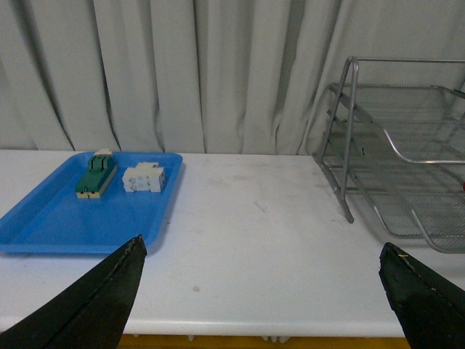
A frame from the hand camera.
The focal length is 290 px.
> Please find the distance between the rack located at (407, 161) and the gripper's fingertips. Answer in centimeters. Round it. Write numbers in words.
thirty-eight centimetres
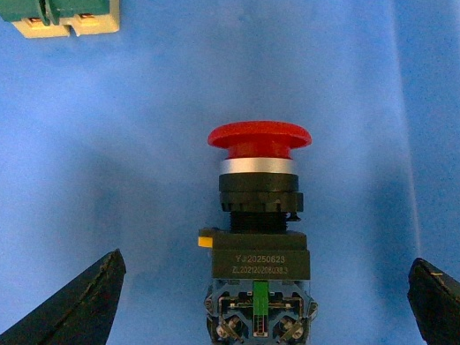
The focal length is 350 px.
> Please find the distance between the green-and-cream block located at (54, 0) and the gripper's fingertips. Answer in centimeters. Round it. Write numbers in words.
twelve centimetres
